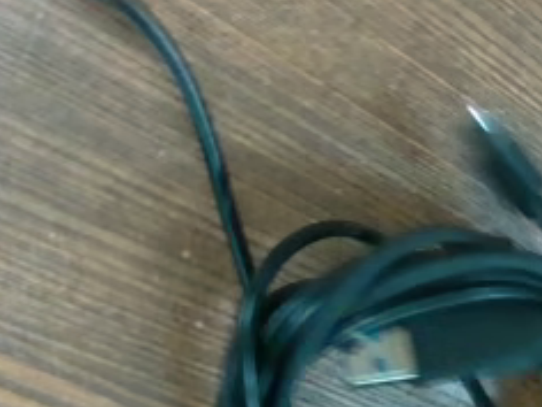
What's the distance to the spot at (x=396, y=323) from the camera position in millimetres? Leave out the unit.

157

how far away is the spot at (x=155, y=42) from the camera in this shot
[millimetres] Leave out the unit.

150

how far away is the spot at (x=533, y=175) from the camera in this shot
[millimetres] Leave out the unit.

175

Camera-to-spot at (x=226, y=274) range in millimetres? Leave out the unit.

158

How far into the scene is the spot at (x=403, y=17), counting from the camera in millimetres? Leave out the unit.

162

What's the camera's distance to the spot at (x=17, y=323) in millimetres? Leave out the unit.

149

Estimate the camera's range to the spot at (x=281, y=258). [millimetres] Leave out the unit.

158

